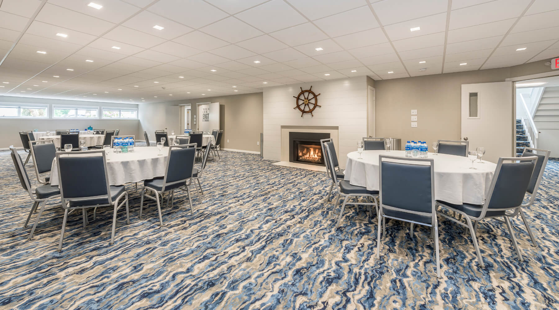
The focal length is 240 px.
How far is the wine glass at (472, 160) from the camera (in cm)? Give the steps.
Opposite edges: (472, 150), (472, 168)
Real size ≈ 20.4 cm
Size in pixels = 168 - 150 = 18 px
Distance from the camera = focal length · real size / size in pixels = 240 · 20.4 / 18 = 272.0 cm
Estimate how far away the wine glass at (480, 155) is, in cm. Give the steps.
Opposite edges: (481, 147), (479, 161)
Real size ≈ 17.1 cm
Size in pixels = √((481 - 479)² + (161 - 147)²) = 14 px
Distance from the camera = focal length · real size / size in pixels = 240 · 17.1 / 14 = 293.1 cm
